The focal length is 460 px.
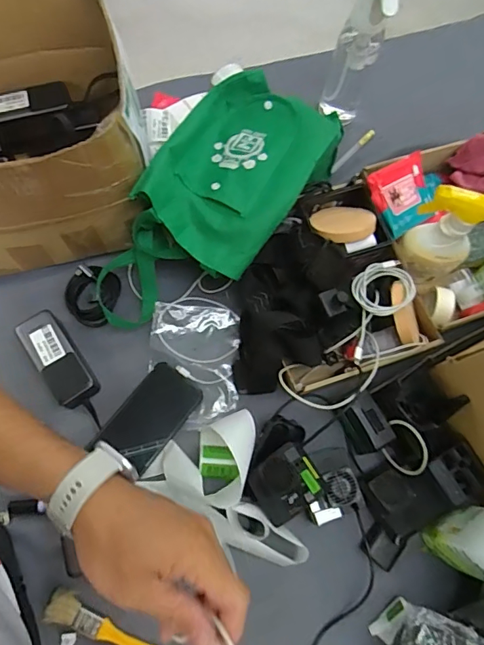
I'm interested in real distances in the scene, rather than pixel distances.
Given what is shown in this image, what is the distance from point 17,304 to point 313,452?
48.3 cm

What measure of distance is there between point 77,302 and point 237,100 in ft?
1.254

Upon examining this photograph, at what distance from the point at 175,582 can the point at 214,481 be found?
28.2 cm

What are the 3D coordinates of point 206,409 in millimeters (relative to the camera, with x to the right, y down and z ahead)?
(-50, 119, 641)

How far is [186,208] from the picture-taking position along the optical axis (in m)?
0.576

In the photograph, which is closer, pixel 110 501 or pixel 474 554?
pixel 110 501

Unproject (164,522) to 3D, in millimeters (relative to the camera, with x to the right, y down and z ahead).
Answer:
(-53, 136, 322)

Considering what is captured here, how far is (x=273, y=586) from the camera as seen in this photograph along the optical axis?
59.8 cm

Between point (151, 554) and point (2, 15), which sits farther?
point (2, 15)

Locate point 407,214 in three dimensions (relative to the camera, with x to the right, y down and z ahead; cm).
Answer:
(24.4, -15.9, 68.0)

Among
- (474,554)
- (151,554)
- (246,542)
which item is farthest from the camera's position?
(246,542)

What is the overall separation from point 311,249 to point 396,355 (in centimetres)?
17.7

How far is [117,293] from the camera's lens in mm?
672

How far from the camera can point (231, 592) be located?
0.309 m

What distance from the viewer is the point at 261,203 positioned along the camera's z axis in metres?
0.581

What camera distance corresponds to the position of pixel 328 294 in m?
0.576

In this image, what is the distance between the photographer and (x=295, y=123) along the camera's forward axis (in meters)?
0.611

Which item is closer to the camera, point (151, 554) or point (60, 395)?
point (151, 554)

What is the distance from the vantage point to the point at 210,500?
0.561 meters

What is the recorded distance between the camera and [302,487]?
22.14 inches

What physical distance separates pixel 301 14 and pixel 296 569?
180.8 centimetres

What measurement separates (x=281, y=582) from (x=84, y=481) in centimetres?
38.1

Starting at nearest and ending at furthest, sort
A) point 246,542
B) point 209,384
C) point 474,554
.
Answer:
point 474,554, point 246,542, point 209,384
